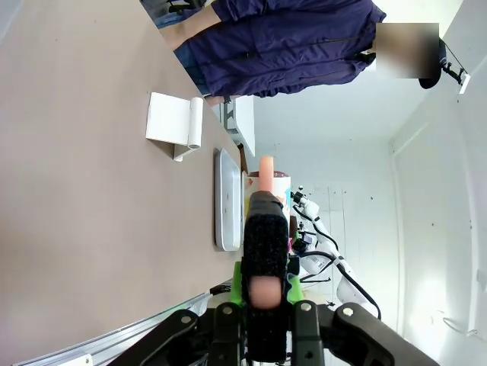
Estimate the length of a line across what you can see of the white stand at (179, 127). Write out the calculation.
True size ~ 10.7 cm
Endpoints: (147, 124), (201, 130)
Size in the image = sqrt((201 - 147)**2 + (130 - 124)**2) = 54 px
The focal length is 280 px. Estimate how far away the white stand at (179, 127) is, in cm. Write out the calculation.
Depth = focal length * true size / size in the image = 280 * 10.7 / 54 = 55.5 cm
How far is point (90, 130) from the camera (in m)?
0.34
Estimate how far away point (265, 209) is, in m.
0.12
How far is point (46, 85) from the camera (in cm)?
25.8
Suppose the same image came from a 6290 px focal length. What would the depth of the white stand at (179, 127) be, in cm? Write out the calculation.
Depth = focal length * true size / size in the image = 6290 * 10.7 / 54 = 1246.4 cm
